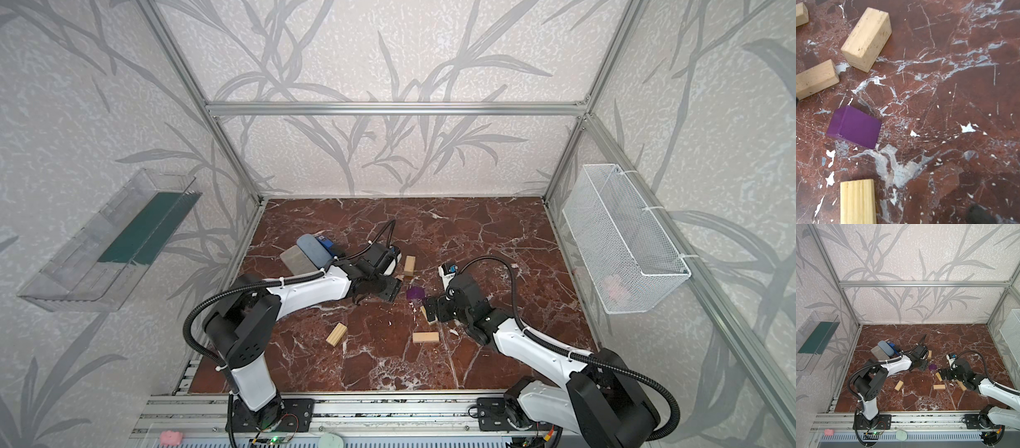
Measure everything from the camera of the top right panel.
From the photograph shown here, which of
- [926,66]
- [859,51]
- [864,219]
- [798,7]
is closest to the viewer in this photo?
[864,219]

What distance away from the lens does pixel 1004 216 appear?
0.536 feet

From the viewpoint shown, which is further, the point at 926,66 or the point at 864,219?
the point at 926,66

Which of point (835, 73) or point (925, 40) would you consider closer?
point (835, 73)

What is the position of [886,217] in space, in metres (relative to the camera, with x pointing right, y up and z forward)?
(-0.021, -0.089, 0.165)

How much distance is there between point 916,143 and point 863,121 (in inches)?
2.23

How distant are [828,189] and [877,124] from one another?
0.258 feet

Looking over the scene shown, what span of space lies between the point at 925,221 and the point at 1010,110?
4.83 inches

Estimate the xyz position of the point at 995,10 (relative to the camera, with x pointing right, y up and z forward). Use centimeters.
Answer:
(9.7, 10.8, 23.0)

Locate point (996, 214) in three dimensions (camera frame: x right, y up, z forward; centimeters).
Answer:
(6.9, -7.7, 16.4)

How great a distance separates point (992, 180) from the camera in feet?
0.565

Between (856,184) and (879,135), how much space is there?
0.169 ft

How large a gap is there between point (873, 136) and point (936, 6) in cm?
17.2

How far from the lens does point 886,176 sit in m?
0.176

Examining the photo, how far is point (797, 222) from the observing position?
0.164m

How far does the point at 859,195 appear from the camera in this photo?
15.8cm

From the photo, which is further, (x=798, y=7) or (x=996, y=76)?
(x=798, y=7)

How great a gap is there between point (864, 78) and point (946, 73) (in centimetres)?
9.2

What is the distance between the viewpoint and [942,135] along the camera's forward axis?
0.611 feet

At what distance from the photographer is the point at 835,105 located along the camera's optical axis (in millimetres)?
202

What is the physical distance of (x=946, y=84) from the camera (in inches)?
8.00

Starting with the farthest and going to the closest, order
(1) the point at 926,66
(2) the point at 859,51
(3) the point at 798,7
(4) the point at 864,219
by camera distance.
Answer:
(3) the point at 798,7 → (1) the point at 926,66 → (2) the point at 859,51 → (4) the point at 864,219

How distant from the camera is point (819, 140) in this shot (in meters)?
0.190
